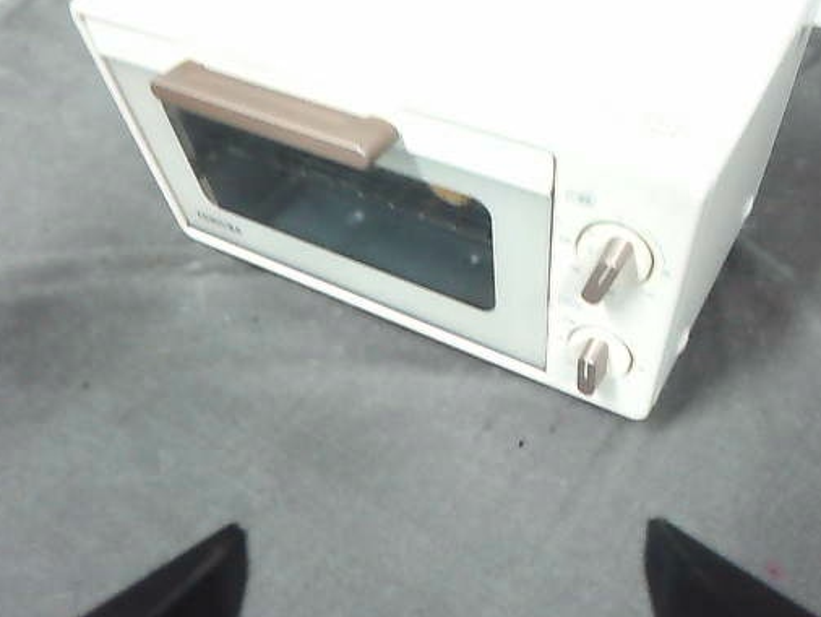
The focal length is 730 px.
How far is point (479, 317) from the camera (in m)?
0.442
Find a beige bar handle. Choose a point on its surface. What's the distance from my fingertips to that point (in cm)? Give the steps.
Where the fingertips would meet: pixel (448, 545), depth ≈ 12.3 cm
Beige bar handle: pixel (352, 140), depth ≈ 34.4 cm
Ahead = object depth − fingertip depth = 34.4 − 12.3 = 22.1 cm
Right of the fingertips ≈ -4.3 cm
Down from the fingertips ≈ -13.7 cm
Straight-line distance = √(ahead² + right² + down²) = √(22.1² + (-4.3)² + (-13.7)²) = 26.4 cm
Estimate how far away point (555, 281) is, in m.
0.371
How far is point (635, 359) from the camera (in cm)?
38.5
